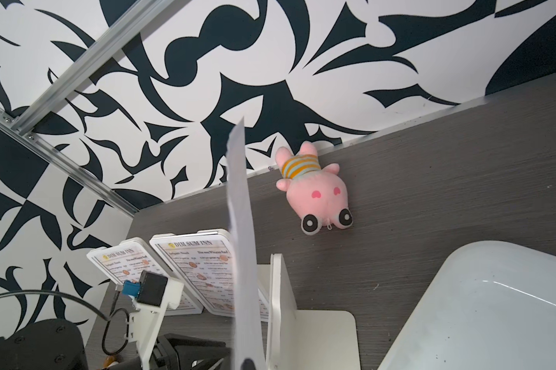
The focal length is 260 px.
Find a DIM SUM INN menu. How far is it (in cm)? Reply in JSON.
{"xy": [197, 253], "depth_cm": 41.2}
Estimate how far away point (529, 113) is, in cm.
42.7
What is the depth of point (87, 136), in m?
0.739
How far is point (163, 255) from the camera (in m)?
0.458
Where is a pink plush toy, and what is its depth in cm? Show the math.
Location: (314, 187)
Edges: (287, 194), (342, 180)
Apparent span = √((342 - 287)² + (194 - 180)²) = 57 px
Real span ≈ 10.3 cm
Depth = focal length × real span / apparent span = 260 × 10.3 / 57 = 47.0 cm
